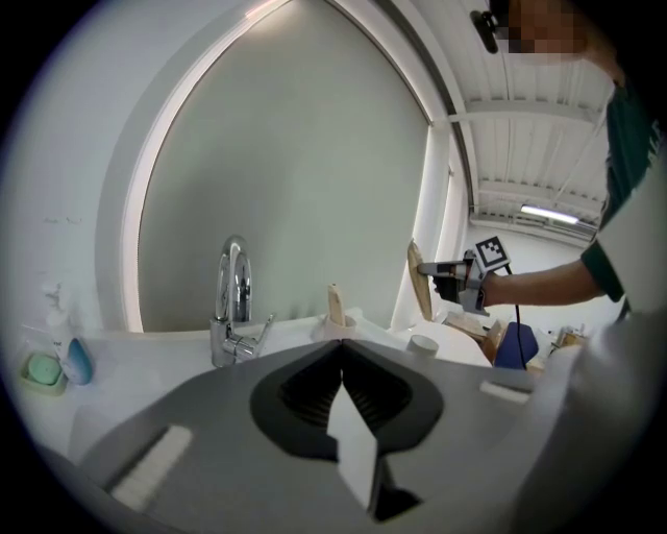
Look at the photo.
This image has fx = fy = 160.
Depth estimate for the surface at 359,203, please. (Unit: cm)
Depth: 72.8 cm.

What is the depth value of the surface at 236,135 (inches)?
Close to 12.7 in.

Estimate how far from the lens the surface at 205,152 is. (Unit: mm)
288 mm from the camera.

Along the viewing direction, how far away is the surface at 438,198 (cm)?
Its depth is about 119.4 cm.

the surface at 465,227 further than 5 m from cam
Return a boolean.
false

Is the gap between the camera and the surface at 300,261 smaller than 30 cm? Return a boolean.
false

